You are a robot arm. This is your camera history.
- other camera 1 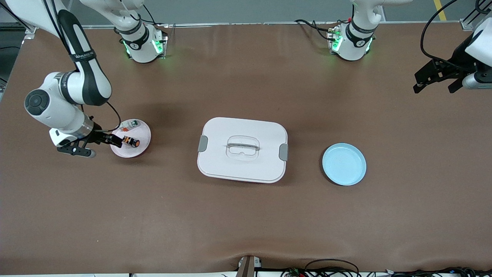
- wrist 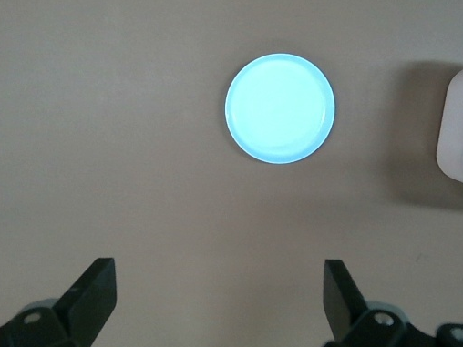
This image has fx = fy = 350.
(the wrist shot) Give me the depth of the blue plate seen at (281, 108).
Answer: 61.1 cm.
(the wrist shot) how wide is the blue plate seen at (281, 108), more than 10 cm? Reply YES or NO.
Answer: YES.
